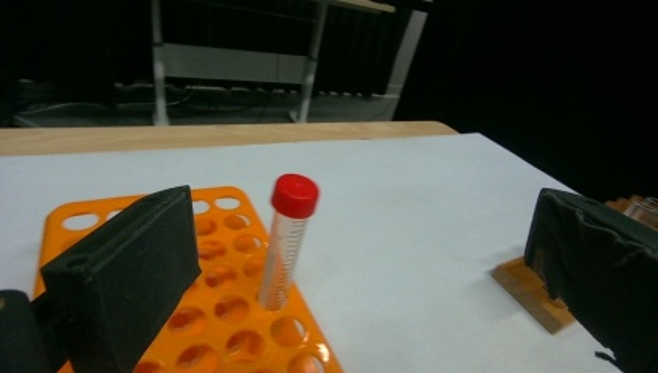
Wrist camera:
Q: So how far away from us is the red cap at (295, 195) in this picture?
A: 0.146 meters
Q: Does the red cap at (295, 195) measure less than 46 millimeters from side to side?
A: yep
